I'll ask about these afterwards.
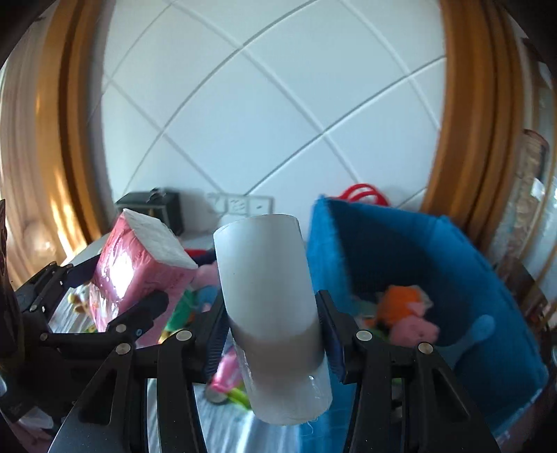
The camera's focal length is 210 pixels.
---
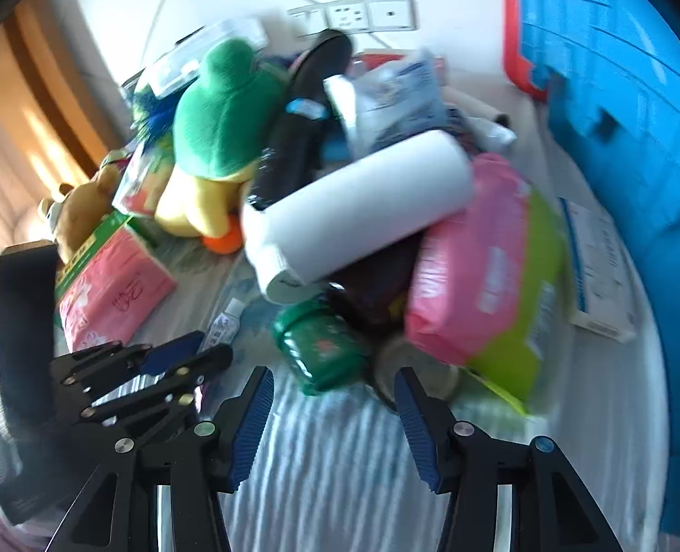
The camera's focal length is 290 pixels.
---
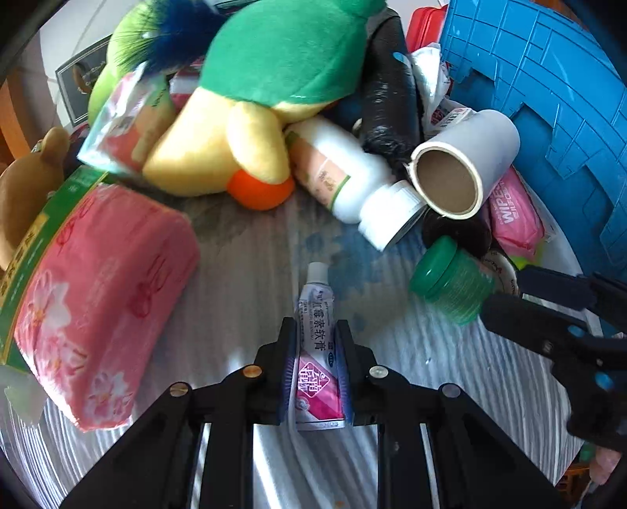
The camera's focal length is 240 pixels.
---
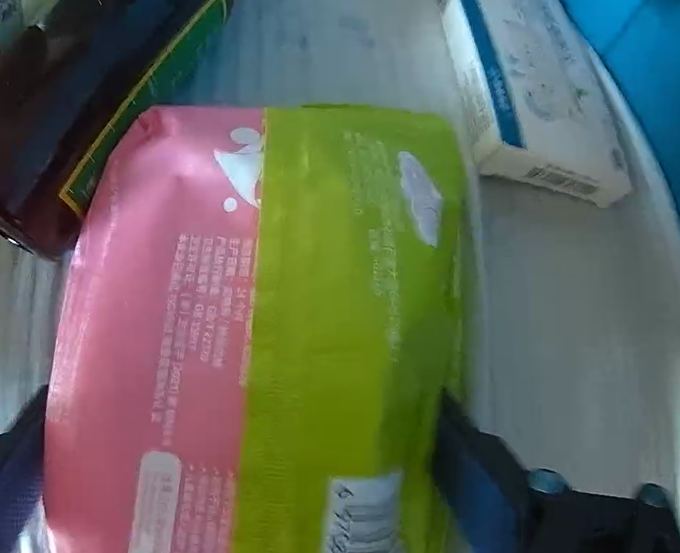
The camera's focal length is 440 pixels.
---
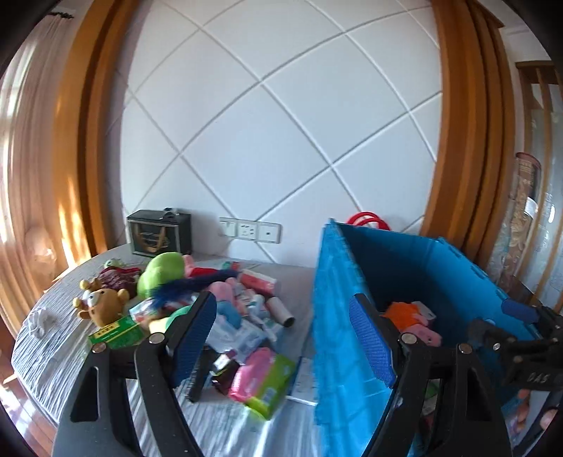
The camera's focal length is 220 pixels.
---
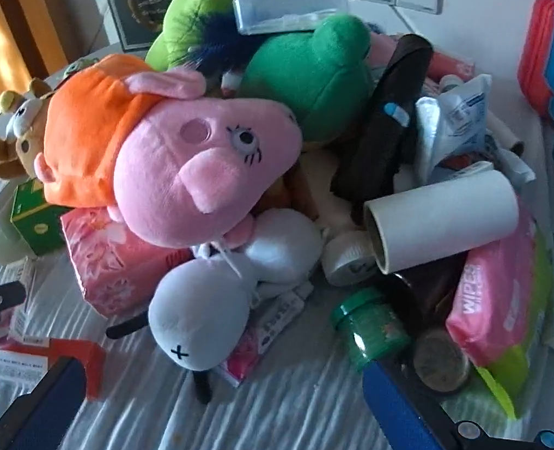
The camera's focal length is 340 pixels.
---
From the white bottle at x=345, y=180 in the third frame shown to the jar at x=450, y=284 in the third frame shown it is 7.8 cm.
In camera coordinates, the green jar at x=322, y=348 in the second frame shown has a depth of 13.6 cm.
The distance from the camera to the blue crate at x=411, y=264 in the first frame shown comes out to 58.9 cm.
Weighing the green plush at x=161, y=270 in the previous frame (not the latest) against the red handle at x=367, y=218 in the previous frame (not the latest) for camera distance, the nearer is the green plush.
